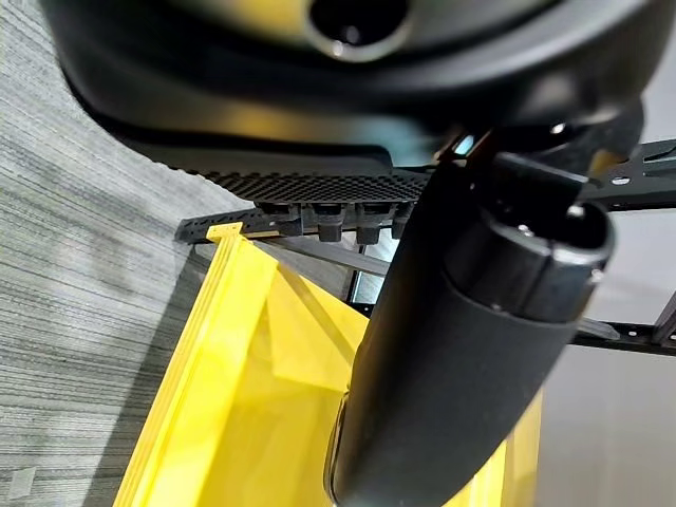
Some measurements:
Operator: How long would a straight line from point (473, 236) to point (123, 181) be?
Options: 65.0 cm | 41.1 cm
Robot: 65.0 cm
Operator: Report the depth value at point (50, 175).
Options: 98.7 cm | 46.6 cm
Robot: 46.6 cm
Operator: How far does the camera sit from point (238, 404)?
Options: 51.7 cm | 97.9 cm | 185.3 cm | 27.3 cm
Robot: 51.7 cm
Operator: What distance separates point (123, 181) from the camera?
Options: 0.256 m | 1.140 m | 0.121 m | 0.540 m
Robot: 0.540 m
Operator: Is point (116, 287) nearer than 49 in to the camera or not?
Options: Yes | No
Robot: Yes
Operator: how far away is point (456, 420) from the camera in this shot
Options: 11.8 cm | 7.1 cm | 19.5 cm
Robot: 7.1 cm
